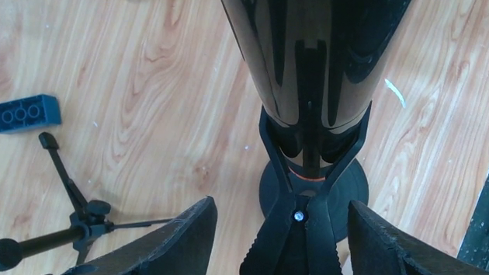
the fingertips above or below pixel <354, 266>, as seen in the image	Above.
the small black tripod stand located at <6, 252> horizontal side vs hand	Left.
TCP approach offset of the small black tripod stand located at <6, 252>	0.6 inches.
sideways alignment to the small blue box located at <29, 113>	Left by 10.7 inches.
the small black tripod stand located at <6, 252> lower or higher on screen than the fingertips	Lower.
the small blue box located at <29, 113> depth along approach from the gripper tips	7.4 inches.
